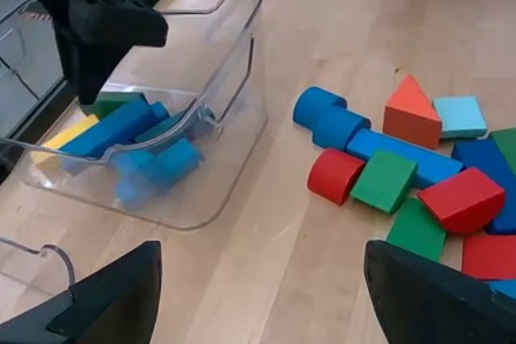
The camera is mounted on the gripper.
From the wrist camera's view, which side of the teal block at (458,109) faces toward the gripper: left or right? Left
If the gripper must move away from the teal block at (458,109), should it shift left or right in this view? Left
